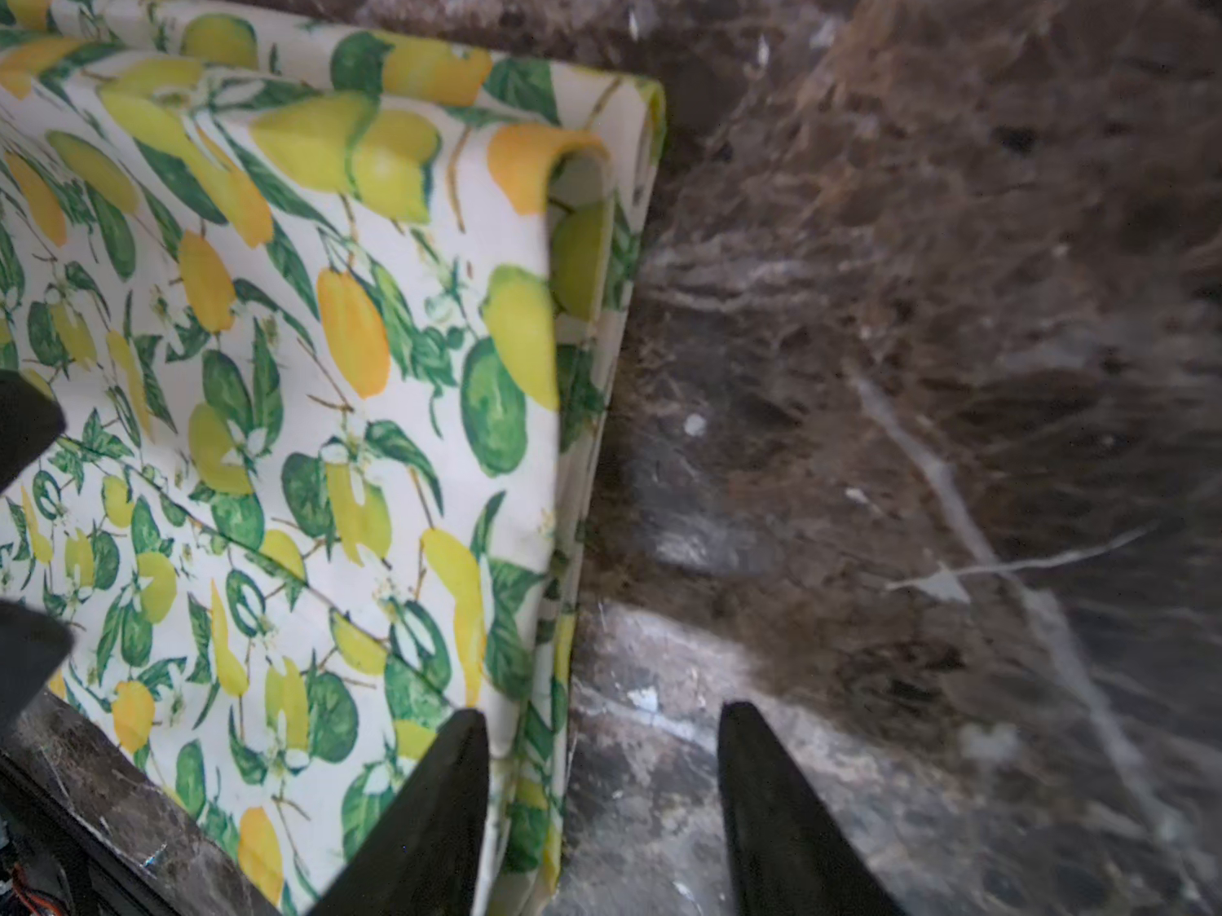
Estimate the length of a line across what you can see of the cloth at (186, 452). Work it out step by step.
Actual size ~ 22.1 cm
Opposite edges: (141, 768), (251, 8)
Apparent size = sqrt((251 - 141)**2 + (768 - 8)**2) = 768 px
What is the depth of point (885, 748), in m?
0.097
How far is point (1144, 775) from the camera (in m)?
0.081
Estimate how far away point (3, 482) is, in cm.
12.0
